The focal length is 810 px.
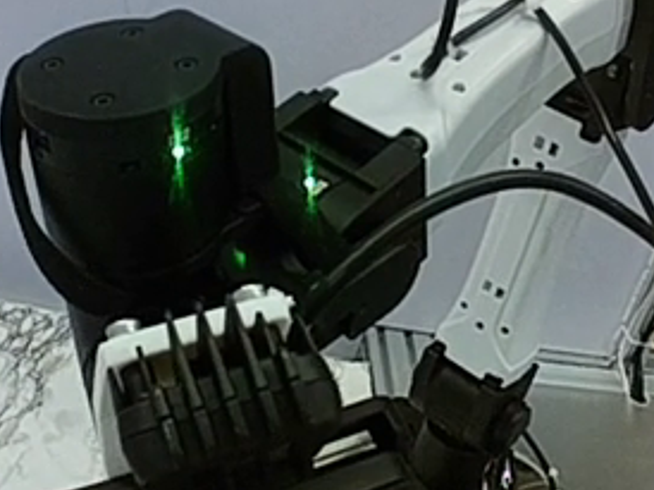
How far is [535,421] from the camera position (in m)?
0.750

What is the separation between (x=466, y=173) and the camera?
13.18 inches

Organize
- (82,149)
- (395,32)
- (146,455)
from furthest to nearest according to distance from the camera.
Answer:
(395,32) → (82,149) → (146,455)

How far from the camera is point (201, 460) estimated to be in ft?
0.429

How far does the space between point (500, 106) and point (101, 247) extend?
194 millimetres

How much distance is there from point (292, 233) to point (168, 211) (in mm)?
54

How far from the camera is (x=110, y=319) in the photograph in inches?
8.93

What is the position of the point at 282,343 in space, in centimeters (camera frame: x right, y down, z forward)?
(-0.8, 1.7, 14.3)

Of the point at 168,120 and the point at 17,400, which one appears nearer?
the point at 168,120

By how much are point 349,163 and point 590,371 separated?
0.643m

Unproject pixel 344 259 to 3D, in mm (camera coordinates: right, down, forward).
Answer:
(6, 5, 264)

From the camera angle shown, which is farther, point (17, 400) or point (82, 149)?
point (17, 400)

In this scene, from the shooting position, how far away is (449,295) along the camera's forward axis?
82.2cm

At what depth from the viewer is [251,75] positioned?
223mm

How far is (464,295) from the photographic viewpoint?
0.546 meters

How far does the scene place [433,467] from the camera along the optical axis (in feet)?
1.980

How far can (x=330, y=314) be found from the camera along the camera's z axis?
264 mm

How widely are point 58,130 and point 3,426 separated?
0.477 metres

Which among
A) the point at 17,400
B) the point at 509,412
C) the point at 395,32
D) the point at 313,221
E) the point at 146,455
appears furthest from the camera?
the point at 395,32

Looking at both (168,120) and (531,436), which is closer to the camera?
(168,120)

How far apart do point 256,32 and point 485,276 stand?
11.73 inches

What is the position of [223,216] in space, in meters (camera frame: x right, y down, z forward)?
(-0.030, -0.008, 0.233)

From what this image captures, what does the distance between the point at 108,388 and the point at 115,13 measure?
581mm
